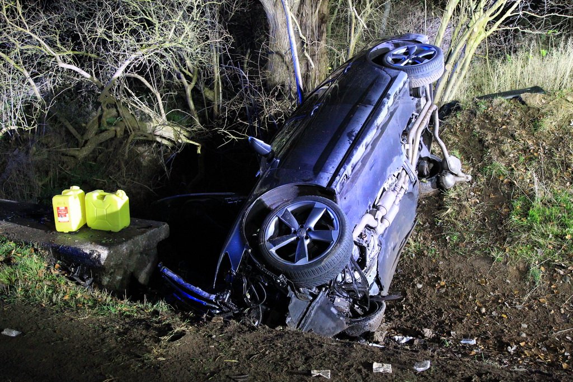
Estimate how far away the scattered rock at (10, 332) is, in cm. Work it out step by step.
Edge pixels: (2, 330), (19, 334)
True size ≈ 13.4 cm
Apparent size = √((19 − 2)² + (334 − 330)²) = 17 px
Focal length ≈ 500 px
Depth = focal length × true size / apparent size = 500 × 13.4 / 17 = 394.1 cm
